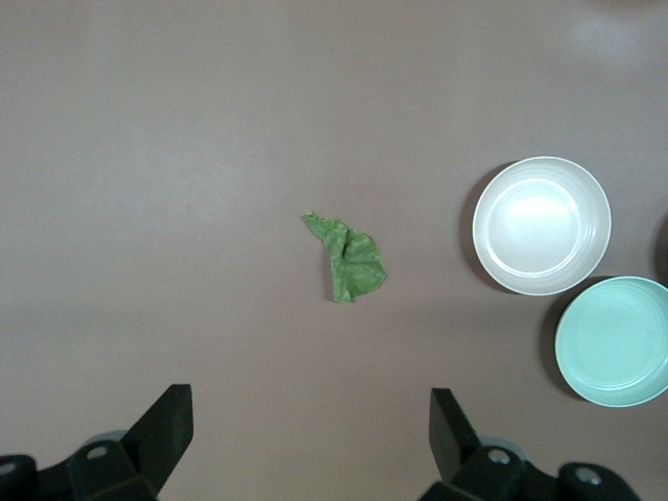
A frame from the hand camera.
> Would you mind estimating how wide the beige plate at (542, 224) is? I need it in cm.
Roughly 19.9 centimeters.
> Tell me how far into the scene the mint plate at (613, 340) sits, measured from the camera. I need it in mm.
Roughly 609 millimeters.
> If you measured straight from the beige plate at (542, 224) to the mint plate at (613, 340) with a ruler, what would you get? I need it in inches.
Roughly 8.3 inches.
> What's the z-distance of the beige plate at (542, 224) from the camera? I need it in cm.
Roughly 59.0 centimeters.
